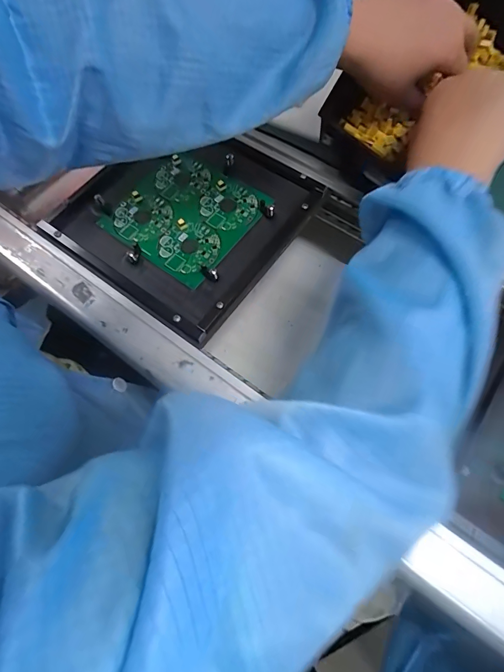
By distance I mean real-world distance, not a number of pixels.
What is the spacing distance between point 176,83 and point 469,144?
25.0cm

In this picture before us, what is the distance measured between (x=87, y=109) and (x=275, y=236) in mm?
203

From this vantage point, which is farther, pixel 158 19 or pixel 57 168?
pixel 57 168

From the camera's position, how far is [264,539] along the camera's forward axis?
0.135m

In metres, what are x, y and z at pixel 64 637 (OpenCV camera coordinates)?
(-0.052, 0.083, 0.099)

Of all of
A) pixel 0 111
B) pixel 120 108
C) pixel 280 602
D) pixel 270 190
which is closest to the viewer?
pixel 280 602

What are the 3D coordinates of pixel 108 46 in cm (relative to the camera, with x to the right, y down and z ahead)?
(-9.2, -18.6, 23.0)

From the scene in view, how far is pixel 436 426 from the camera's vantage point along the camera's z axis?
16.9 centimetres

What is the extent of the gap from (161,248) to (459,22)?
0.342 metres

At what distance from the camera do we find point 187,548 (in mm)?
120

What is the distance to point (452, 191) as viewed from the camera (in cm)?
23.4

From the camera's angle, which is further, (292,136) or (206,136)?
(292,136)

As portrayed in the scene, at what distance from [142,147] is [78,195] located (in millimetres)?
170

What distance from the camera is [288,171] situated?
42.1 centimetres

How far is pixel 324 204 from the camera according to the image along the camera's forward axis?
1.424ft

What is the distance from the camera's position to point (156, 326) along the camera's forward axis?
0.347 metres

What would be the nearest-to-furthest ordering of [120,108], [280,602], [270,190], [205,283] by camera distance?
[280,602]
[120,108]
[205,283]
[270,190]

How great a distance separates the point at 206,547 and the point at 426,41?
1.378 ft

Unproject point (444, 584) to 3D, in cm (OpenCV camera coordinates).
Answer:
(14.2, 18.2, 26.4)

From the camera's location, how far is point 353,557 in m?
0.148

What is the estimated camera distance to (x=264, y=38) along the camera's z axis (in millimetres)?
275

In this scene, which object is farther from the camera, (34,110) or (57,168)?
(57,168)

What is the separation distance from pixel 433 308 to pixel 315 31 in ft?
0.749
